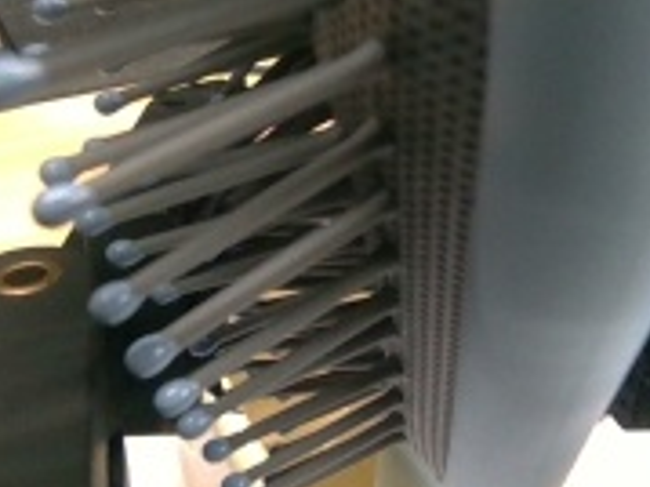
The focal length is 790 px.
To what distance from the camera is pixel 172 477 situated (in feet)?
0.842

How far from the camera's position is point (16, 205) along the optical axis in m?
0.331

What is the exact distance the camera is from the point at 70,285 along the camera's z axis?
0.081 m

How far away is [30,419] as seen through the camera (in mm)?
64

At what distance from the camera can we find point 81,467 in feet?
0.194

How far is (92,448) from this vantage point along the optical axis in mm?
62
